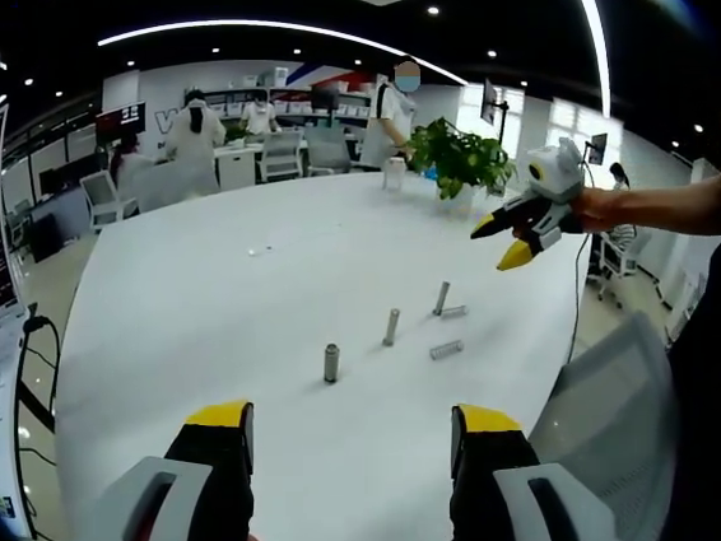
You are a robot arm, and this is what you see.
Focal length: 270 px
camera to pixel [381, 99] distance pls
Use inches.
58.0

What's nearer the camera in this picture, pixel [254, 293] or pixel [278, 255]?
pixel [254, 293]

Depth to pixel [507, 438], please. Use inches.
2.7

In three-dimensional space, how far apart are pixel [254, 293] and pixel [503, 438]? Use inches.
16.8

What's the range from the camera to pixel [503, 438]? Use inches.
2.8

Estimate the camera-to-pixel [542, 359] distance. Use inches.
13.4

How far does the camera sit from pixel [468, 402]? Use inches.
11.0

